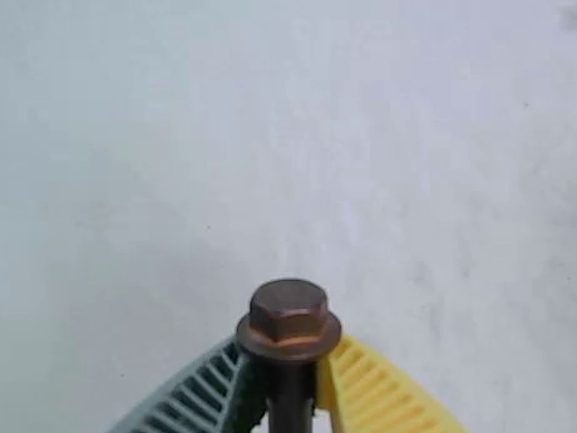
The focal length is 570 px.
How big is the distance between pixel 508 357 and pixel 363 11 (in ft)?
0.568

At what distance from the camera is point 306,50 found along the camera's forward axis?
28.0 cm

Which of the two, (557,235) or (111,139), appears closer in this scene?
(557,235)

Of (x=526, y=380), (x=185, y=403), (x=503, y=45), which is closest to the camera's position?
(x=185, y=403)

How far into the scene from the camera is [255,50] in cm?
28.8

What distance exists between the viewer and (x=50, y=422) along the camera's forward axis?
24.5 centimetres

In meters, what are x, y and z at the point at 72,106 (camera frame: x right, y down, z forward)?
(-0.114, -0.058, 0.308)

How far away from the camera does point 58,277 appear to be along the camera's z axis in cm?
27.1

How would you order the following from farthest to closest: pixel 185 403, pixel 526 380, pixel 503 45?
pixel 503 45 > pixel 526 380 > pixel 185 403

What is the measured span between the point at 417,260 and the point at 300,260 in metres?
0.049

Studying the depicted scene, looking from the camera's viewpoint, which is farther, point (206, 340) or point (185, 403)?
point (206, 340)

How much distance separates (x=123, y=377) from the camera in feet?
0.800

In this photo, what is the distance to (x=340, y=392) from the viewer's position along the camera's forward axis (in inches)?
4.10

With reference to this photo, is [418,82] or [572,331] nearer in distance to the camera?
[572,331]

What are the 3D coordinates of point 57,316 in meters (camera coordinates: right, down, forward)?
(-0.106, 0.046, 0.264)

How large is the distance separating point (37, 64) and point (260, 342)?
0.274m

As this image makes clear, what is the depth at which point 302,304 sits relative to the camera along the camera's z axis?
11.2 cm

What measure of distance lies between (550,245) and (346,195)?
85 mm

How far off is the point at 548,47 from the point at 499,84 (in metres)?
0.026

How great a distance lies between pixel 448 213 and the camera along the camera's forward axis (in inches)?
9.15

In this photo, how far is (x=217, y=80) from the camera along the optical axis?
28.8 cm

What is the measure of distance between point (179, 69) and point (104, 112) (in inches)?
1.77

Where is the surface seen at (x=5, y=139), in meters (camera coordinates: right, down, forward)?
(-0.151, -0.041, 0.312)
